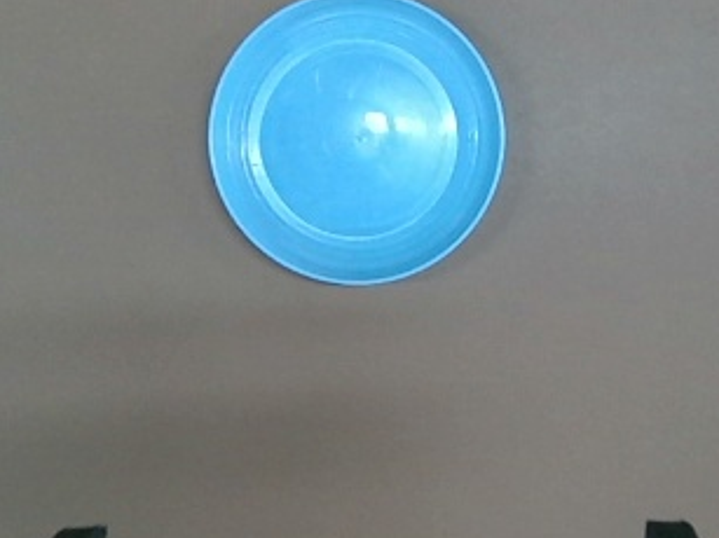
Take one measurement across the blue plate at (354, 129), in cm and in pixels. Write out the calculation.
Physical span ≈ 19.9 cm
Opposite edges: (209, 138), (504, 138)
Apparent span = 504 − 209 = 295 px
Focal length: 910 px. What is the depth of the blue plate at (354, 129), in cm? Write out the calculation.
Depth = focal length × physical span ÷ apparent span = 910 × 19.9 ÷ 295 = 61.4 cm
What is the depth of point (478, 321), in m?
0.634
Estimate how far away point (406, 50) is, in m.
0.624
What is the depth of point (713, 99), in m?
0.635
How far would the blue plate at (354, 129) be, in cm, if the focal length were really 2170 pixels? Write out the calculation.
Depth = focal length × physical span ÷ apparent span = 2170 × 19.9 ÷ 295 = 146.4 cm
